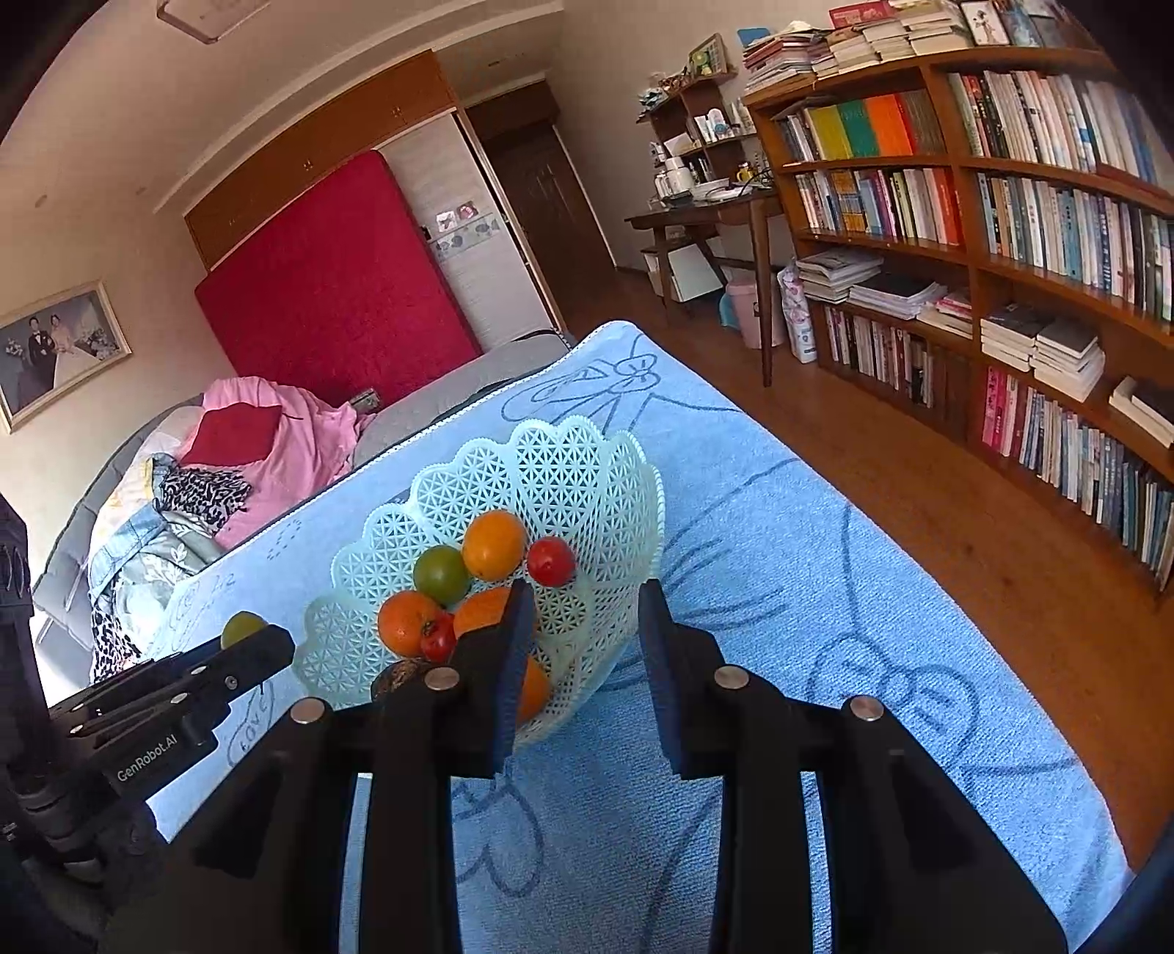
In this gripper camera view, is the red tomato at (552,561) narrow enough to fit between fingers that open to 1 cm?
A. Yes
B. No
B.

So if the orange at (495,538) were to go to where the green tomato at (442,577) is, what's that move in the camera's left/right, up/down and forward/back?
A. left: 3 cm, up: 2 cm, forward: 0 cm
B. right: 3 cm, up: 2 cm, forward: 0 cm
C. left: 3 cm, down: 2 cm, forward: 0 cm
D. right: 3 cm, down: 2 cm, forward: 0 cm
C.

